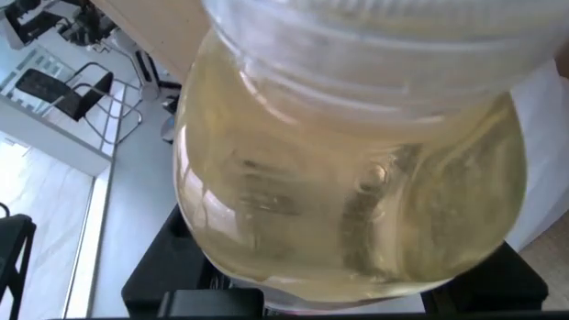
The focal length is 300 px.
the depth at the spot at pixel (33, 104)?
2.48 metres
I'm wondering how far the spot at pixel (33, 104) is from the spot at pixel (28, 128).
0.38 metres
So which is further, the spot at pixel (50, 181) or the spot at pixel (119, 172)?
the spot at pixel (50, 181)
